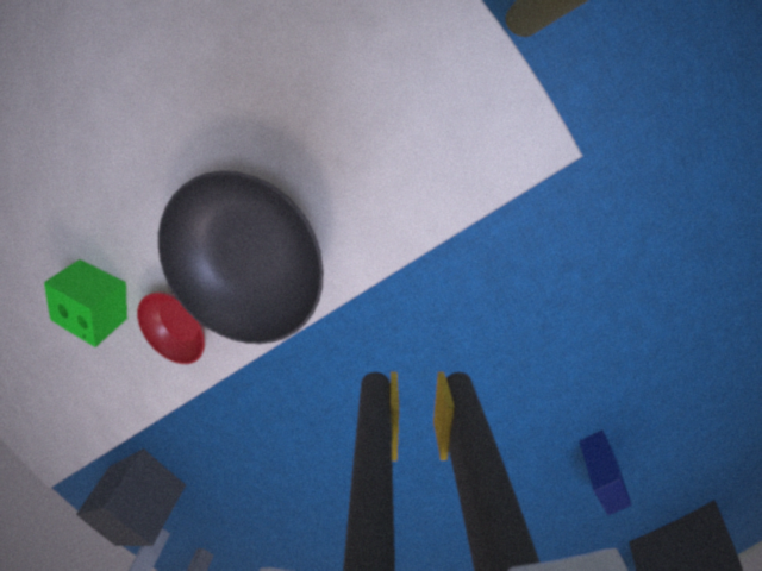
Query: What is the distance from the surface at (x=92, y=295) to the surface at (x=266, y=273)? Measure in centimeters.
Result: roughly 22.0cm
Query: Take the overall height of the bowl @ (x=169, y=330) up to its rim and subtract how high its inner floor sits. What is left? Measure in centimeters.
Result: roughly 2.1cm
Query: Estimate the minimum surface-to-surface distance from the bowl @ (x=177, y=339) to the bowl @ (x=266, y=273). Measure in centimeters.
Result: roughly 1.5cm
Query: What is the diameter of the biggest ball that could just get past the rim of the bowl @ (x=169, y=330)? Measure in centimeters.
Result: roughly 8.9cm
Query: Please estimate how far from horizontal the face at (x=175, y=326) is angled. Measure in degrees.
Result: roughly 0°
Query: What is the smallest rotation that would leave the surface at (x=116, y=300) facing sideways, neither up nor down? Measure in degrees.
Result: roughly 0°
